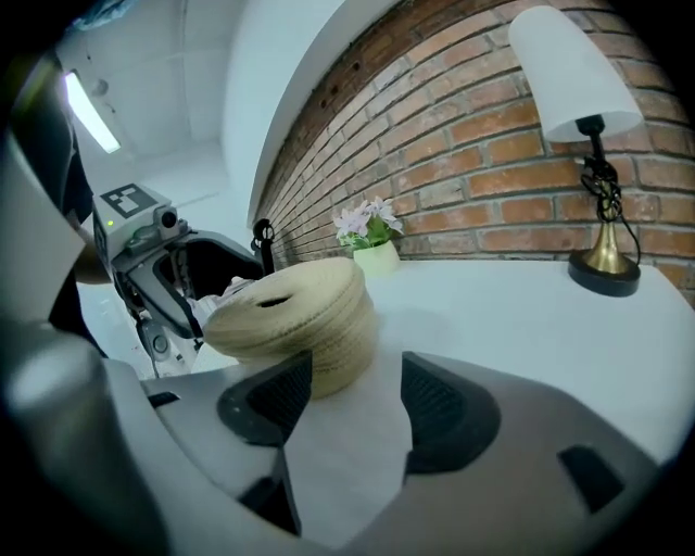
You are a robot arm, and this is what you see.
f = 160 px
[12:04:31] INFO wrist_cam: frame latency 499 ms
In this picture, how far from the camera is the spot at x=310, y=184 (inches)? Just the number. 28.6
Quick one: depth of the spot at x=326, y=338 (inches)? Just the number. 4.8
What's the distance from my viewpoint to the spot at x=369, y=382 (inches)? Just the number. 5.6
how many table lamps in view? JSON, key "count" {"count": 1}
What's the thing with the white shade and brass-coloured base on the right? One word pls Lamp
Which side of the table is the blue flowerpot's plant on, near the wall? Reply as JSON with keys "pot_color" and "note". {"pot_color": "pale yellow-green", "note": "The pot isn't blue; it stands near the brick wall, around the middle of the view."}
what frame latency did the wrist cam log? The wrist cam logged a frame latency of 499 ms.
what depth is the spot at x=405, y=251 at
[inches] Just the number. 19.1
